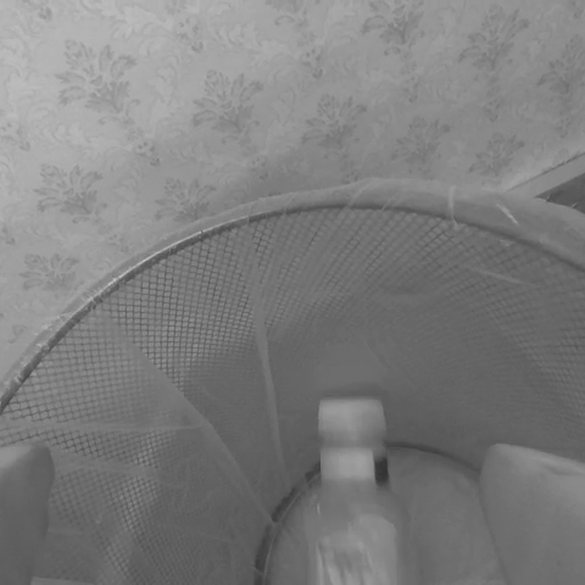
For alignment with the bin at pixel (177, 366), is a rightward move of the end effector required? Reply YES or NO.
NO
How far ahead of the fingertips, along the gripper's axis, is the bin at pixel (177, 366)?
Approx. 13.2 cm.
